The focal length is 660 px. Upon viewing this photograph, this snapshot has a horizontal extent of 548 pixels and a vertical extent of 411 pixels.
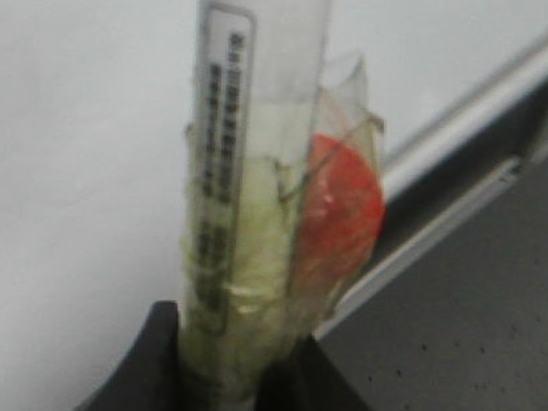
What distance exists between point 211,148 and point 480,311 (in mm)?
1039

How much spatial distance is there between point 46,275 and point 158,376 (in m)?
0.17

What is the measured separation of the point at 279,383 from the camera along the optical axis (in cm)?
9.0

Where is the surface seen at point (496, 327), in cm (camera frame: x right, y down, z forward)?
(33.5, 18.3, 104.2)

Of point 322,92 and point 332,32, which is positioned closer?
point 322,92

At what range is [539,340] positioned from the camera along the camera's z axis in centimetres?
102.9

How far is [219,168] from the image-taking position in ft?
0.25

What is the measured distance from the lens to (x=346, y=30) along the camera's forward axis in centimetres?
24.5

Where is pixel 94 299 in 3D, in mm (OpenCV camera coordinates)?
(-70, 37, 256)

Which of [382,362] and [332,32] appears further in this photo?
[382,362]

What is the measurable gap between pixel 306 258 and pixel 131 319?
0.616ft

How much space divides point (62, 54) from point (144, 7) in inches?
1.23

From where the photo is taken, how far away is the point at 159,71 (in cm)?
22.5

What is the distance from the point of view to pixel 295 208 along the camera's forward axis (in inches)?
3.28

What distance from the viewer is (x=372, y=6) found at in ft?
0.80

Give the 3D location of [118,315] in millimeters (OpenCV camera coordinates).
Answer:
(-63, 44, 264)

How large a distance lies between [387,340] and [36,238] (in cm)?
89.3

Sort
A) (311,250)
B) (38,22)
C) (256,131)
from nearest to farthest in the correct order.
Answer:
1. (256,131)
2. (311,250)
3. (38,22)

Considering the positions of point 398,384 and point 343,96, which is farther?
point 398,384

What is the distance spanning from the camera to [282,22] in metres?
0.07

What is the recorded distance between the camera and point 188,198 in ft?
0.27

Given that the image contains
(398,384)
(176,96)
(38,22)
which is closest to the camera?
(38,22)

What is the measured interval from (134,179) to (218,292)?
163 mm
